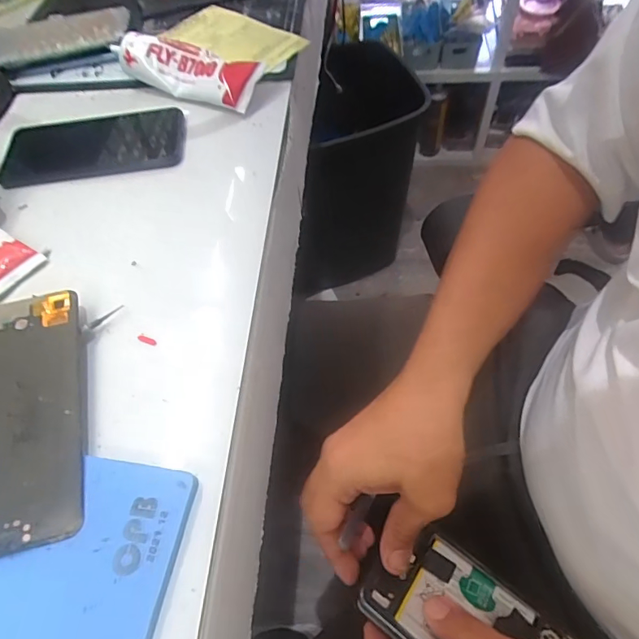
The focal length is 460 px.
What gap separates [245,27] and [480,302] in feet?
1.405

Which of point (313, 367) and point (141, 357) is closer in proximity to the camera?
point (141, 357)

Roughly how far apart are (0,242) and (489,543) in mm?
451

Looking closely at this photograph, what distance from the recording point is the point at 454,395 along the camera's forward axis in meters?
0.292

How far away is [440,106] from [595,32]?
46.5 centimetres

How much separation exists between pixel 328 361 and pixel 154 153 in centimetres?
27.6

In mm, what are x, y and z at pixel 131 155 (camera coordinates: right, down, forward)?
(-176, -153, 430)

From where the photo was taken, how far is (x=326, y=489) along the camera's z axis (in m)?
0.294

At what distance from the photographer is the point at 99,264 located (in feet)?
1.178

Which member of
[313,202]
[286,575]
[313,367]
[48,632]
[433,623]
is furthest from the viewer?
[313,202]

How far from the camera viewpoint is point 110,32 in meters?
0.486

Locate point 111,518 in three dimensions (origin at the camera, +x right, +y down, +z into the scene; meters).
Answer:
(-0.109, 0.105, 0.242)

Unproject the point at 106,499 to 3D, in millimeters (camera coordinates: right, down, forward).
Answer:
(-115, 97, 248)

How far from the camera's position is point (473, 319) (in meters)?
0.312

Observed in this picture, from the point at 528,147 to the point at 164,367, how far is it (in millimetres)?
313

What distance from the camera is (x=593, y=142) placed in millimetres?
310

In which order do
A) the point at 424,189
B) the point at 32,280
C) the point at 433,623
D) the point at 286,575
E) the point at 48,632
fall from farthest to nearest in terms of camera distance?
the point at 424,189 → the point at 286,575 → the point at 32,280 → the point at 433,623 → the point at 48,632

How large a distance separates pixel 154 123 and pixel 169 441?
30.8 centimetres

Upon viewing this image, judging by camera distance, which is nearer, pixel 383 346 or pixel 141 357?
pixel 141 357

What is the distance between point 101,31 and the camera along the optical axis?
48.7cm

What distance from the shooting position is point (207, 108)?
0.443 metres

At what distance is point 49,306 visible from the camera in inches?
12.02

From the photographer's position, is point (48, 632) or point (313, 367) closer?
point (48, 632)
